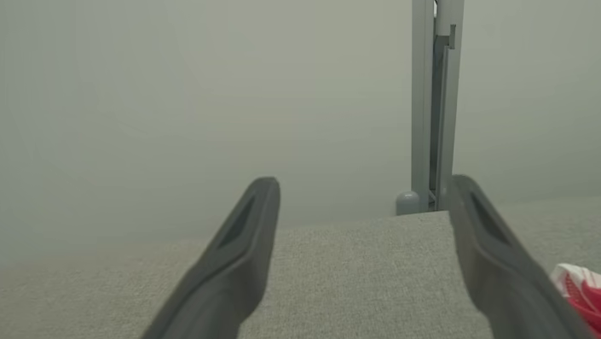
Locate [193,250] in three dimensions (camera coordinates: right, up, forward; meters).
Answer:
(-0.092, -0.071, 0.396)

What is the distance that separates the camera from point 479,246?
3.02 inches

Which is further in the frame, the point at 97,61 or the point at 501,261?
the point at 97,61

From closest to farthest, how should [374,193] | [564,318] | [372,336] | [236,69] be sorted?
[564,318] < [372,336] < [236,69] < [374,193]

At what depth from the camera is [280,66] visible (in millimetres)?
602

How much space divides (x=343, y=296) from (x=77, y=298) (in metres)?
0.207

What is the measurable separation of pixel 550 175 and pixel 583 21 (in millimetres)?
254

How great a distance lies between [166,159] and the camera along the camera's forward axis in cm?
67.3

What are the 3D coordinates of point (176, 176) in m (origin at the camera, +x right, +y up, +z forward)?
(-0.187, -0.009, 0.685)

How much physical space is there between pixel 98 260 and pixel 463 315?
318 millimetres

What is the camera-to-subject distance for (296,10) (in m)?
0.569

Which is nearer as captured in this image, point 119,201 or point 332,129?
point 332,129

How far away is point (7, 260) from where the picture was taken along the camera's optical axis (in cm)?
76.5

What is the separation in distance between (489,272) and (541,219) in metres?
0.336

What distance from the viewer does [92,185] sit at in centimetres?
69.9

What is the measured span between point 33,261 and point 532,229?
45.4cm

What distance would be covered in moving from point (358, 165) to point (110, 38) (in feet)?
1.274

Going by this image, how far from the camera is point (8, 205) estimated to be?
72.2 cm

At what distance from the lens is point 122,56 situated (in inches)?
24.04

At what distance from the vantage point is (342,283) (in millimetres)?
308

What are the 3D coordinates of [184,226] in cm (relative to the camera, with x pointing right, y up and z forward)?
(-18.3, -9.1, 72.2)

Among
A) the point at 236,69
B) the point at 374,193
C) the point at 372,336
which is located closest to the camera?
the point at 372,336

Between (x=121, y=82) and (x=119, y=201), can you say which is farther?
(x=119, y=201)
